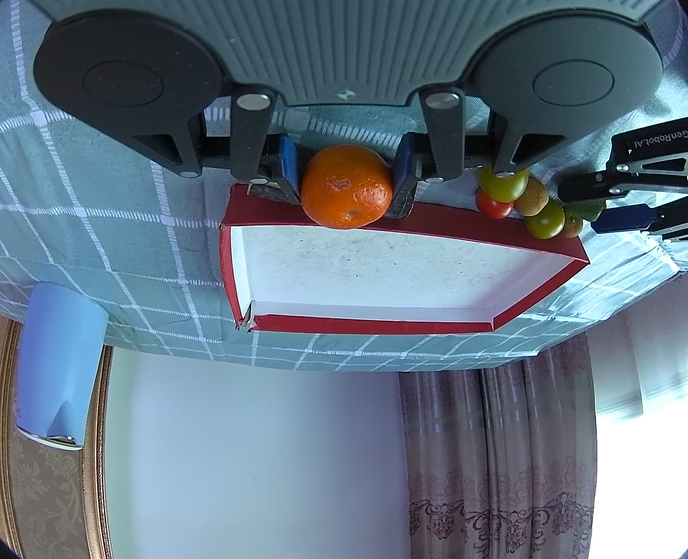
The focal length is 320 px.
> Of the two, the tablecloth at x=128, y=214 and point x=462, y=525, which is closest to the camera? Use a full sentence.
In the depth comparison of the tablecloth at x=128, y=214 and point x=462, y=525, the closer one is the tablecloth at x=128, y=214.
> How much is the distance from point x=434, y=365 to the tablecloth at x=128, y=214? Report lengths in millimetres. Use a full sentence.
The tablecloth at x=128, y=214 lies at a distance from point x=434, y=365 of about 712 millimeters.
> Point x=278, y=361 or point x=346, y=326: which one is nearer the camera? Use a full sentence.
Point x=278, y=361 and point x=346, y=326 differ in depth, and the closer of them is point x=346, y=326.
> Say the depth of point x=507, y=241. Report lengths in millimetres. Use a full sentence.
Point x=507, y=241 lies at roughly 225 millimeters from the camera.
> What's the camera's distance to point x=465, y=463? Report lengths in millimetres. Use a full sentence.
Point x=465, y=463 is at a depth of 1020 millimeters.
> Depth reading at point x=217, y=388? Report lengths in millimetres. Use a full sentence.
Point x=217, y=388 is at a depth of 1053 millimeters.
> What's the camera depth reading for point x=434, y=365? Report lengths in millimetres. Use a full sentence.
Point x=434, y=365 sits 742 millimeters from the camera.
